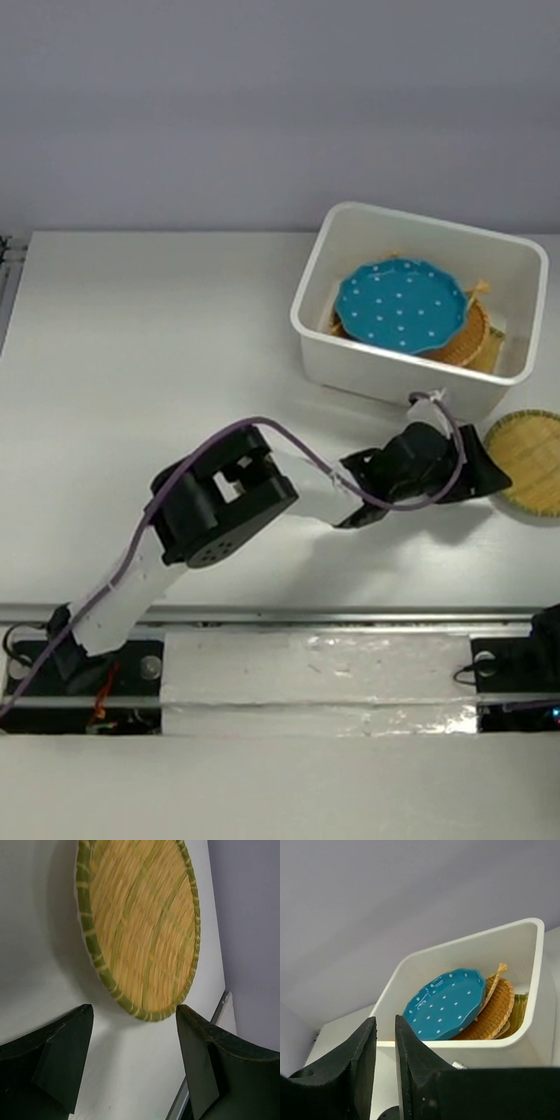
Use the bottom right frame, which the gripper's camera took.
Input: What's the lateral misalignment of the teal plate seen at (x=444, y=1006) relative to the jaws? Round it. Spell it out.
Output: Right four inches
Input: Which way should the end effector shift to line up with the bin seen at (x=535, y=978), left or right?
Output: Right
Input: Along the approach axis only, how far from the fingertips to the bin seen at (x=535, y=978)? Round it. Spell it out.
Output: Six inches
